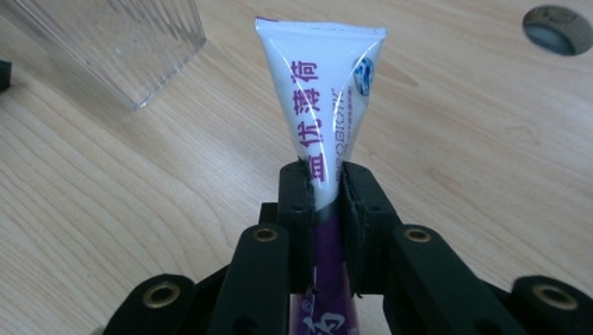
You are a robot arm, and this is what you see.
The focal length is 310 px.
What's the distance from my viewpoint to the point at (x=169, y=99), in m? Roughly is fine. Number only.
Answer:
0.21
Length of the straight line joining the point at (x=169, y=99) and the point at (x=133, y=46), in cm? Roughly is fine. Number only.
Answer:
4
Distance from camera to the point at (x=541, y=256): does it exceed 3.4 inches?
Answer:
yes
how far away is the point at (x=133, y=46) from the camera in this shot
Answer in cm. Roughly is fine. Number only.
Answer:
18
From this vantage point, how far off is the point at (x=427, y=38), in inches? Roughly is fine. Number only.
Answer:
9
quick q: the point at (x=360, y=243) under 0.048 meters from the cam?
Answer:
no
